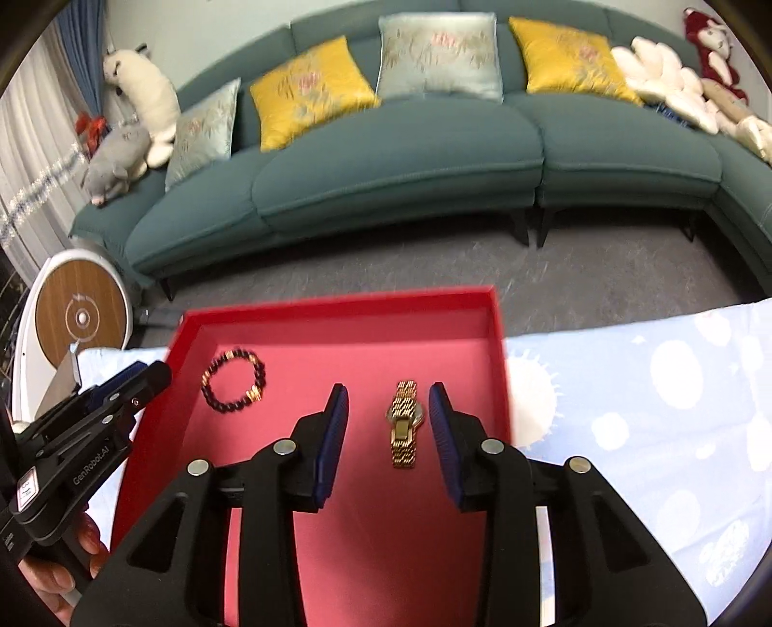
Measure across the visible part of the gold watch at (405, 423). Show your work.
Physical size ≈ 1.8 cm
Endpoints: (391, 425), (422, 422)
Size in pixels = √((422 − 391)² + (425 − 422)²) = 31 px
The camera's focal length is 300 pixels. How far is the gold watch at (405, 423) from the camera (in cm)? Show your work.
Depth = focal length × physical size ÷ size in pixels = 300 × 1.8 ÷ 31 = 17.4 cm
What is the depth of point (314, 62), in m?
0.749
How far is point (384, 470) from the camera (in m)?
0.154
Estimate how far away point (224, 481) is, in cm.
6.6
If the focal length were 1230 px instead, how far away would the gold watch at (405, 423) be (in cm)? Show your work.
Depth = focal length × physical size ÷ size in pixels = 1230 × 1.8 ÷ 31 = 71.4 cm
